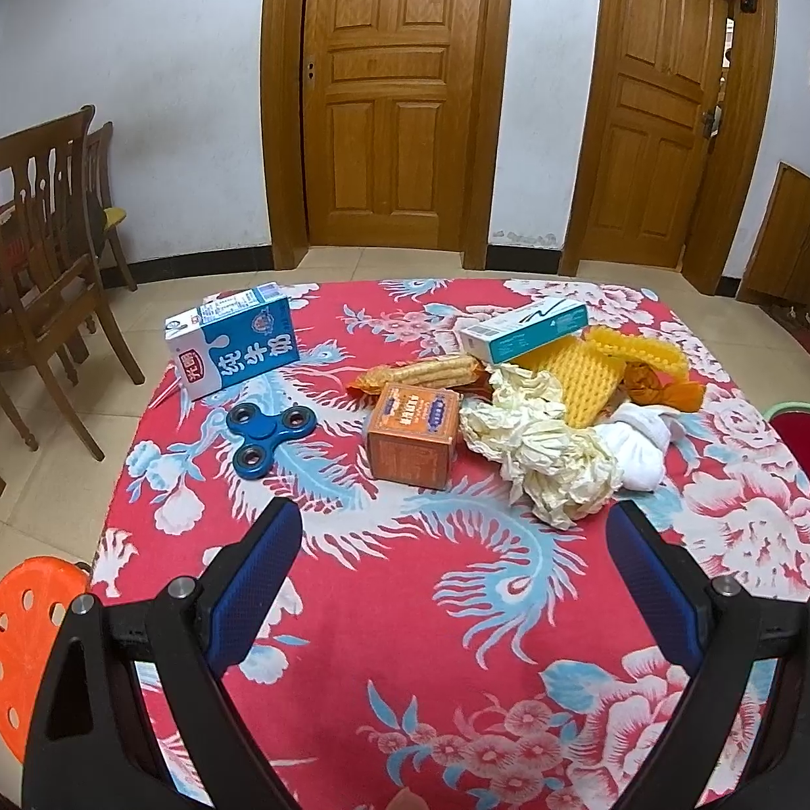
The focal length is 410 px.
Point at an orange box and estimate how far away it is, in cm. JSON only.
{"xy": [414, 430], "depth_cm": 22.5}
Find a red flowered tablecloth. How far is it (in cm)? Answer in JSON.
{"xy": [395, 612], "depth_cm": 18.7}
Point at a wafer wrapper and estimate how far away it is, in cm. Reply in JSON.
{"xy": [421, 373], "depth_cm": 28.7}
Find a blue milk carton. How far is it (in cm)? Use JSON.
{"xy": [233, 349], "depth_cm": 29.4}
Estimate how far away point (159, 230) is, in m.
1.492
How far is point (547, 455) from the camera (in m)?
0.209
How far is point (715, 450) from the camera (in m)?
0.282
